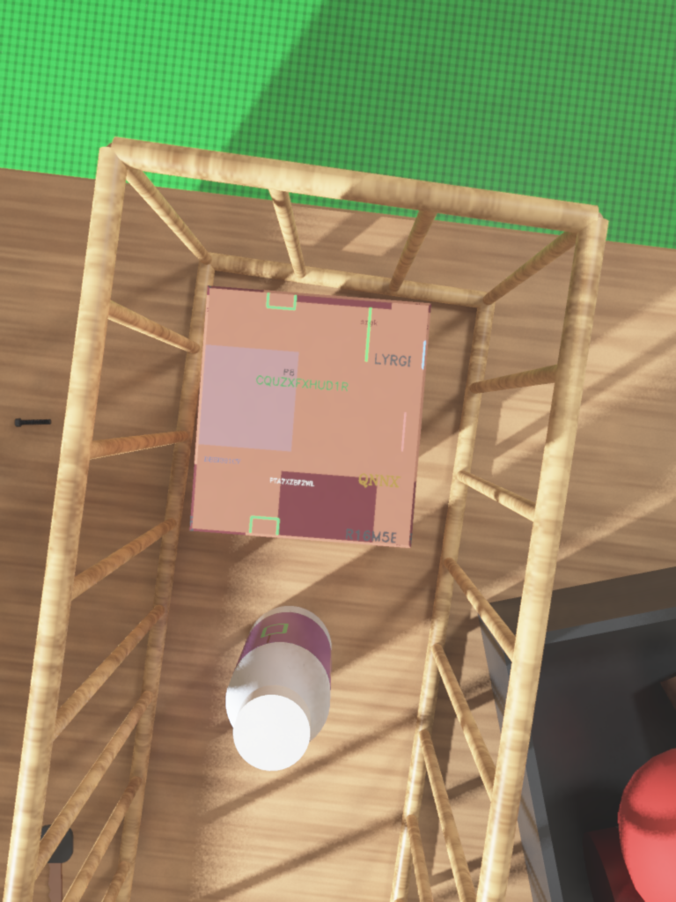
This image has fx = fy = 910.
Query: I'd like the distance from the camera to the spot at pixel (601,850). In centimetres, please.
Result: 44.3 cm
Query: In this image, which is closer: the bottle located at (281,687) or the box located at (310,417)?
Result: the box
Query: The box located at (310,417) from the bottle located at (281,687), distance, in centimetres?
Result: 15.4 cm
